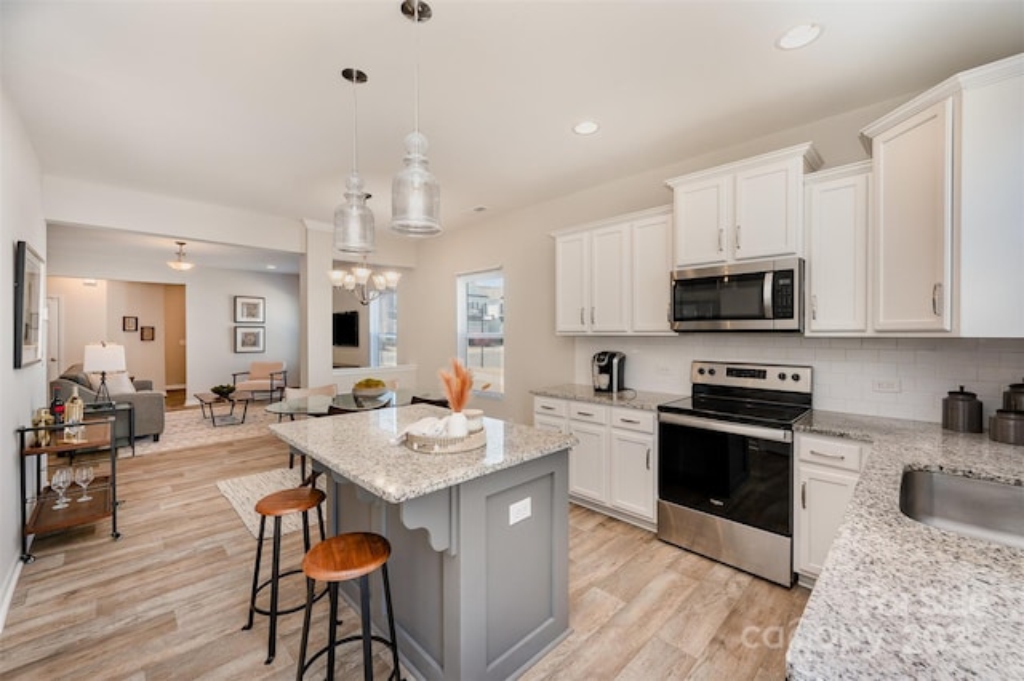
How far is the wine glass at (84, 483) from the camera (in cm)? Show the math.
Endpoints: (84, 465), (84, 501)
Actual size ≈ 24.0 cm
Size in pixels = 501 - 465 = 36 px
Focal length ≈ 440 px
Depth = focal length · actual size / size in pixels = 440 · 24.0 / 36 = 293.3 cm
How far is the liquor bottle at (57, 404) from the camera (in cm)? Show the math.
Endpoints: (56, 389), (56, 424)
Actual size ≈ 25.8 cm
Size in pixels = 424 - 389 = 35 px
Depth = focal length · actual size / size in pixels = 440 · 25.8 / 35 = 324.3 cm
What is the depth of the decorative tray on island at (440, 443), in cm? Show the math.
Endpoints: (404, 444), (486, 441)
Actual size ≈ 32.6 cm
Size in pixels = √((486 - 404)² + (444 - 441)²) = 82 px
Depth = focal length · actual size / size in pixels = 440 · 32.6 / 82 = 174.9 cm
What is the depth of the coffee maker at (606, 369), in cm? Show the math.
Endpoints: (608, 350), (608, 393)
Actual size ≈ 35.7 cm
Size in pixels = 393 - 350 = 43 px
Depth = focal length · actual size / size in pixels = 440 · 35.7 / 43 = 365.3 cm
